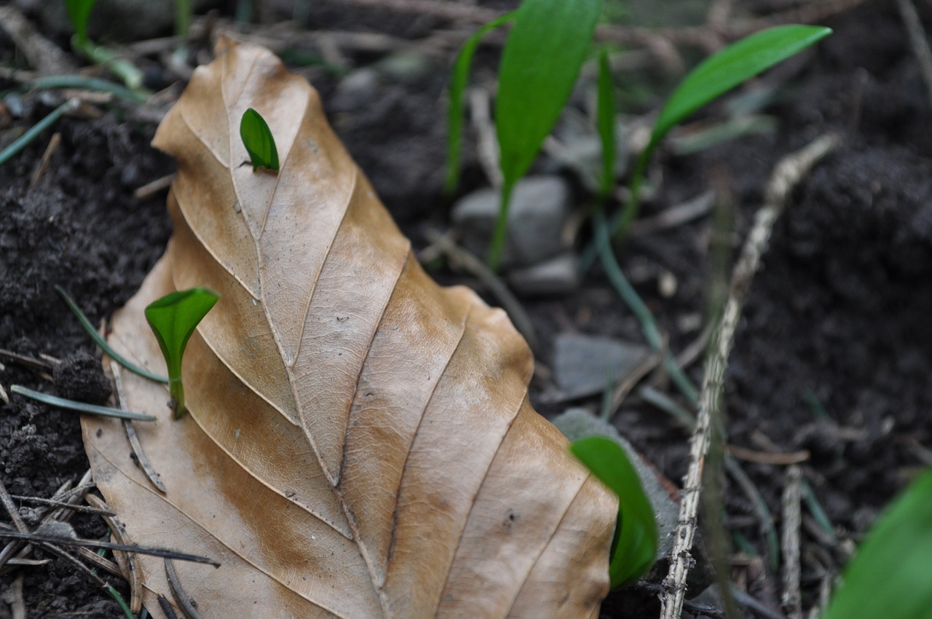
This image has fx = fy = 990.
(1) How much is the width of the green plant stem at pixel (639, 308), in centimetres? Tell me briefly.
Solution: Roughly 0.2 cm.
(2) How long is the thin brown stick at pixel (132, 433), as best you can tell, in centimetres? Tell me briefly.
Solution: Around 1.6 cm long.
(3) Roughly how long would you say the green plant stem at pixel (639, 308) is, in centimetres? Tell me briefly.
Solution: It measures roughly 3.4 cm.
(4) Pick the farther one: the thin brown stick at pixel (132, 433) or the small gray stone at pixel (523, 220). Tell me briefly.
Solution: the small gray stone
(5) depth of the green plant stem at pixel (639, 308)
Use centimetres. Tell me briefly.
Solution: Roughly 15.4 cm.
